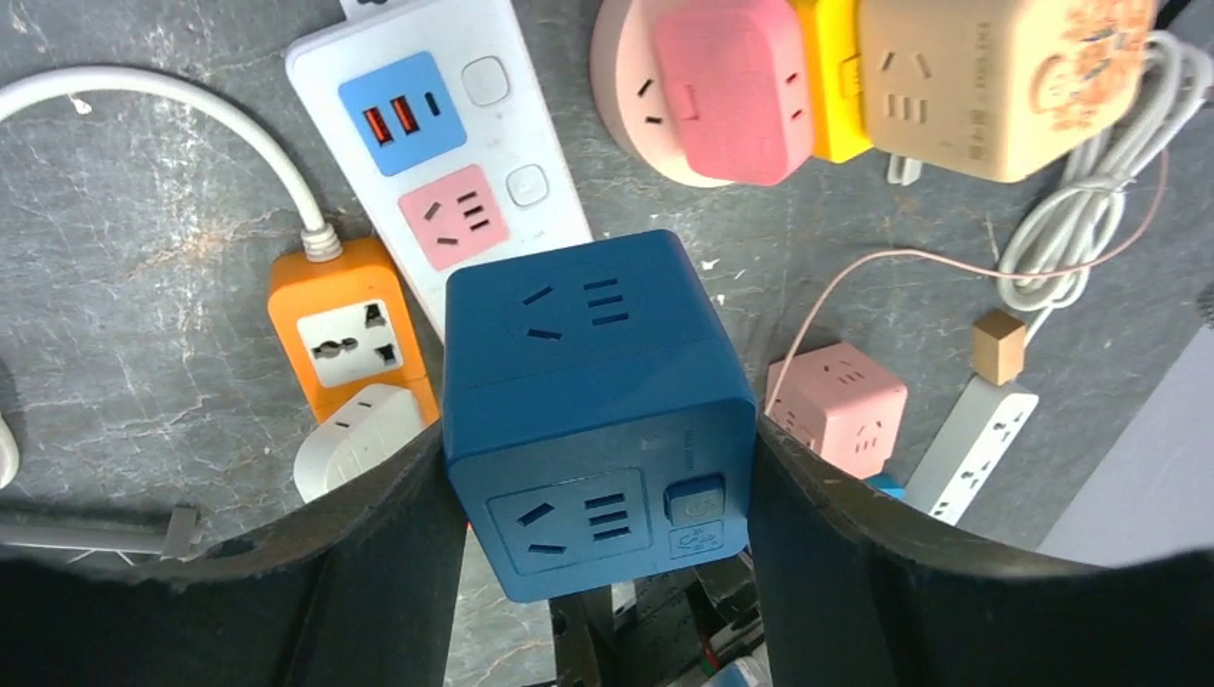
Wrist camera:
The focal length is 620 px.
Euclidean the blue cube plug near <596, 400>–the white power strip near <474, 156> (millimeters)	153
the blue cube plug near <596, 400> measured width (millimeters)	56
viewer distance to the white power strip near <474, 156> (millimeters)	233
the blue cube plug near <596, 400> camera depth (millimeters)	113
